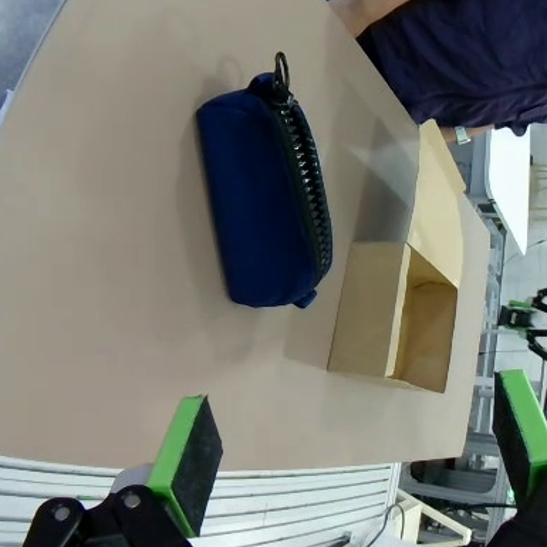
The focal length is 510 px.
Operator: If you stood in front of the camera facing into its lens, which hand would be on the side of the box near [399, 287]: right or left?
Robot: left
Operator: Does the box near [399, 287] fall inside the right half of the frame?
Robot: yes
